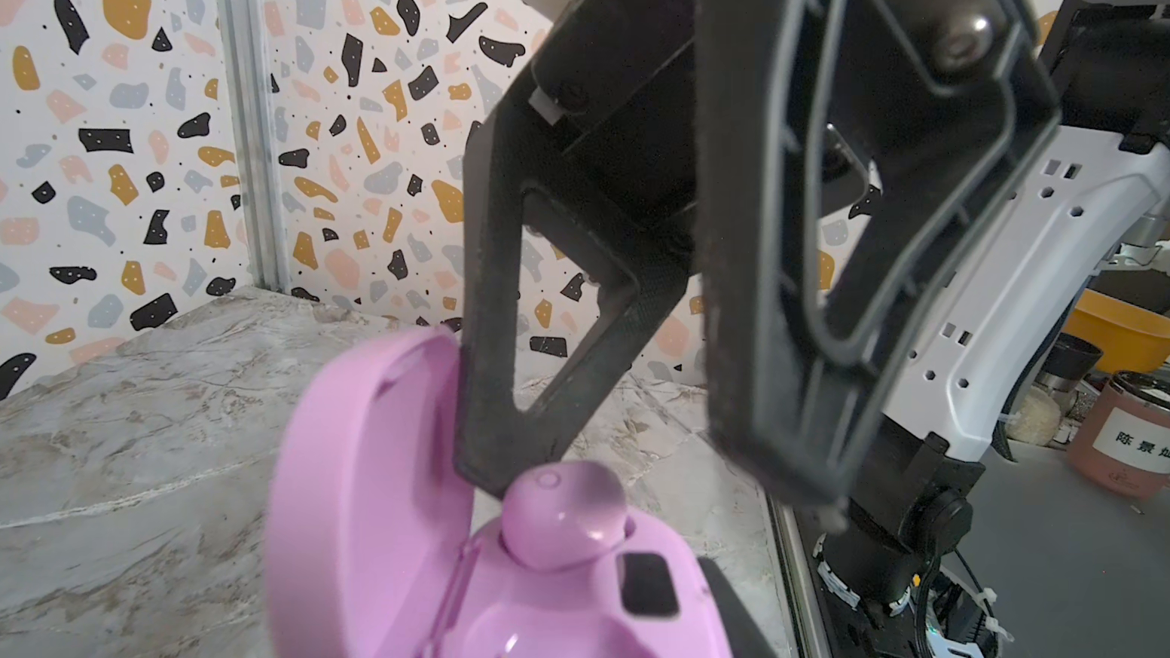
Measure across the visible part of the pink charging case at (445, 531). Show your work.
True span ≈ 6.1 cm
Edge pixels: (264, 531), (674, 531)
Span in the image = 674 − 264 = 410 px
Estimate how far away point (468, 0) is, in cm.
61.8
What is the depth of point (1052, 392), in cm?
63.4
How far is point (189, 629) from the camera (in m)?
0.316
